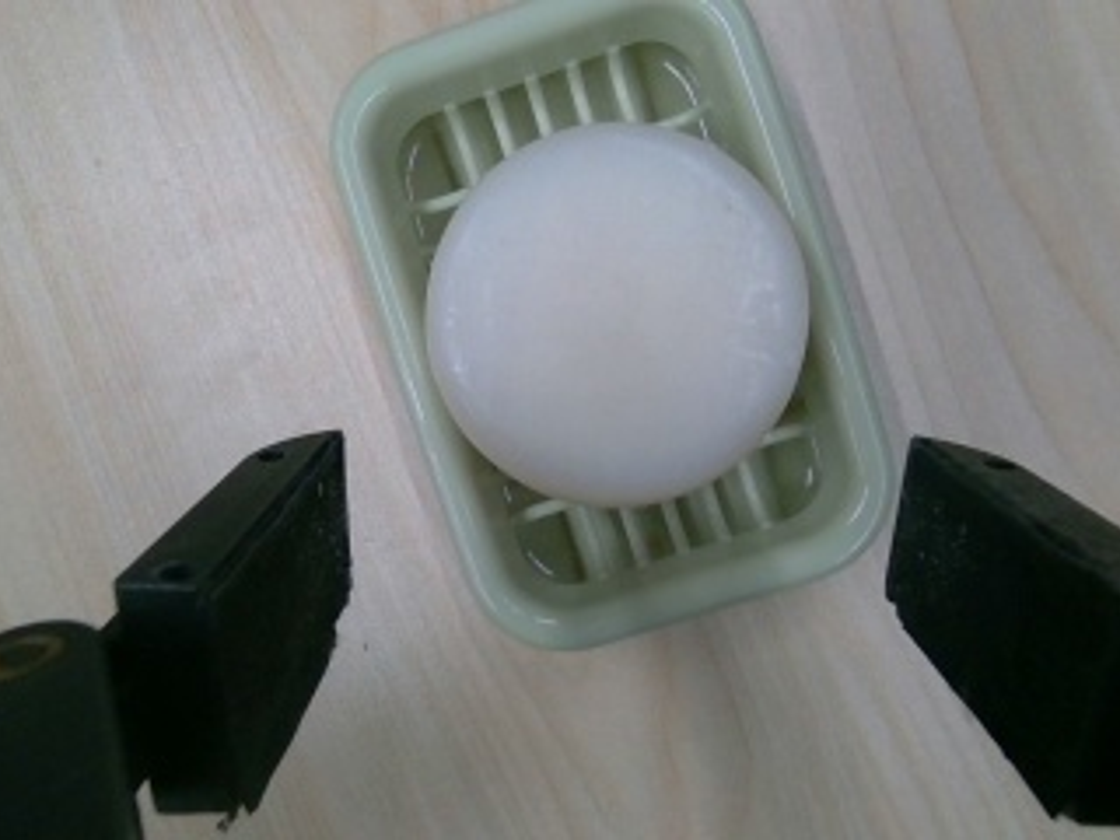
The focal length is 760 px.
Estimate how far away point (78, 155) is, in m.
0.183
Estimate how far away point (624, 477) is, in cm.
12.6
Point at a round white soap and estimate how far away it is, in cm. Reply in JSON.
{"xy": [617, 313], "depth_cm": 12.1}
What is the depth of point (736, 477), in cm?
16.0
